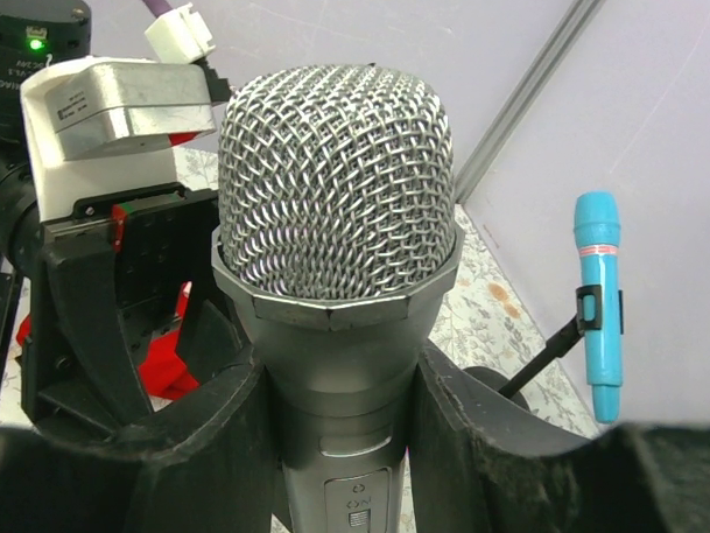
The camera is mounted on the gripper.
From the camera, how far is the spot at (259, 39)? 28.2 inches
Looking at this photo, what's the depth of the spot at (88, 281)? 6.8 inches
checking depth order, the spot at (424, 135) or the spot at (107, 233) nearer the camera? the spot at (424, 135)
what is distance of the spot at (614, 393) to the camera 18.8 inches
